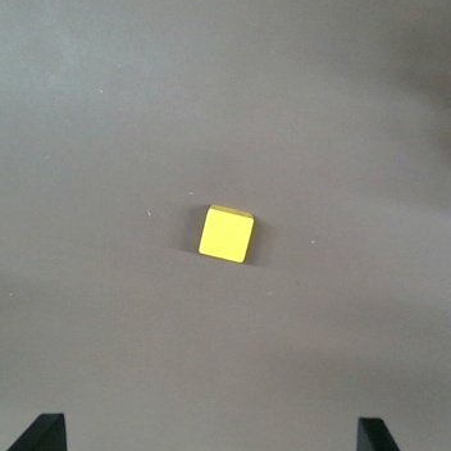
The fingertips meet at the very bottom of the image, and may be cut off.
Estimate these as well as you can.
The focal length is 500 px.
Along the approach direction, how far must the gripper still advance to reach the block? roughly 37.4cm
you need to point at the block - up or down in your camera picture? up
